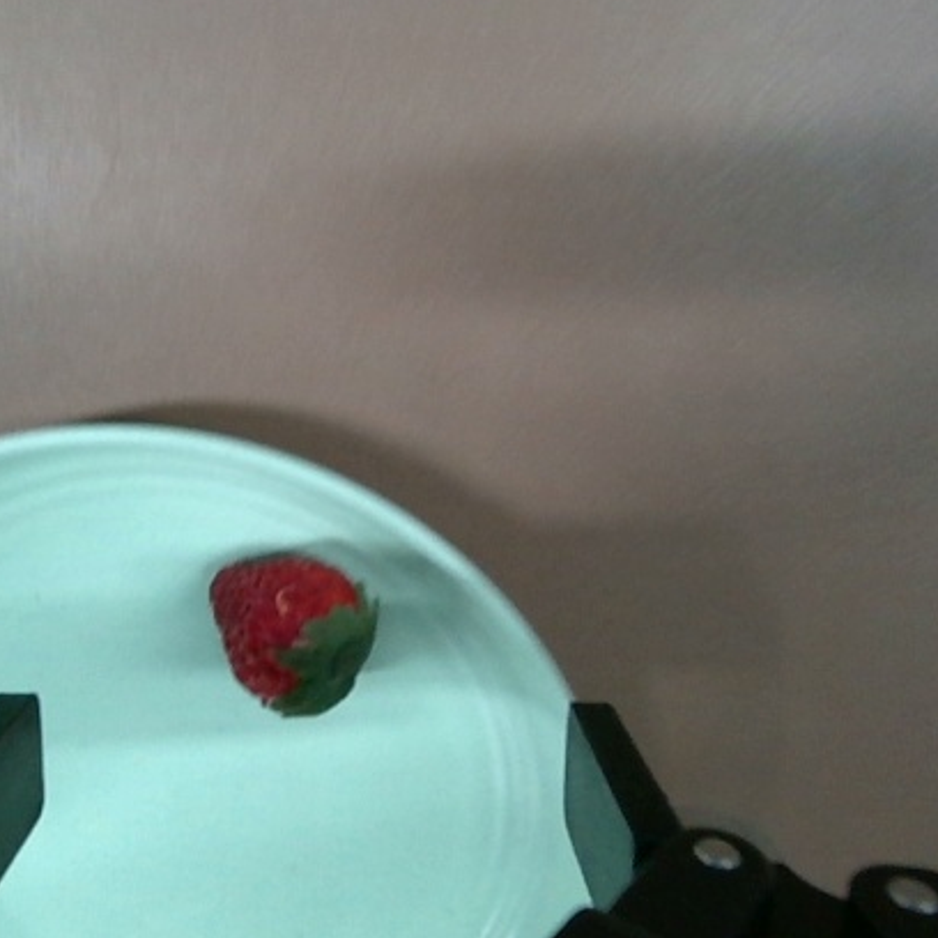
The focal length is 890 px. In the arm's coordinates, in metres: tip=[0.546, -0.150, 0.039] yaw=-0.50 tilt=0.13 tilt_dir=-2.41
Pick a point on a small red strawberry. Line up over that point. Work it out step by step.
Small red strawberry: at (295, 621)
Where the gripper would land: (314, 701)
Error right in the image ~ -0.003 m
Error up in the image ~ 0.016 m
Image right, in the arm's axes = (cos(yaw), sin(yaw)) = (cos(-0.50), sin(-0.50)) = (0.878, -0.479)
Image up, in the arm's axes = (-sin(yaw), cos(yaw)) = (0.479, 0.878)
Move = error right * image right + error up * image up = -0.003 * (0.878, -0.479) + 0.016 * (0.479, 0.878) = (0.005, 0.015) m
Goal = tip + move = (0.546, -0.150) + (0.005, 0.015) = (0.551, -0.135) m
Distance to move = sqrt(0.005**2 + 0.015**2) = 0.016 m
Already lined up (within 0.02 m)? 0.016 < 0.02, so yes
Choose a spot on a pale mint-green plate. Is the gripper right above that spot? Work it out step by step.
Pale mint-green plate: at (40, 564)
Where the gripper would land: (314, 701)
Error right in the image ~ -0.065 m
Error up in the image ~ 0.020 m
Image right, in the arm's axes = (cos(yaw), sin(yaw)) = (cos(-0.50), sin(-0.50)) = (0.878, -0.479)
Image up, in the arm's axes = (-sin(yaw), cos(yaw)) = (0.479, 0.878)
Move = error right * image right + error up * image up = -0.065 * (0.878, -0.479) + 0.020 * (0.479, 0.878) = (-0.047, 0.049) m
Goal = tip + move = (0.546, -0.150) + (-0.047, 0.049) = (0.499, -0.101) m
Distance to move = sqrt((-0.047)**2 + 0.049**2) = 0.068 m
Lined up (within 0.02 m)? 0.068 >= 0.02, so no
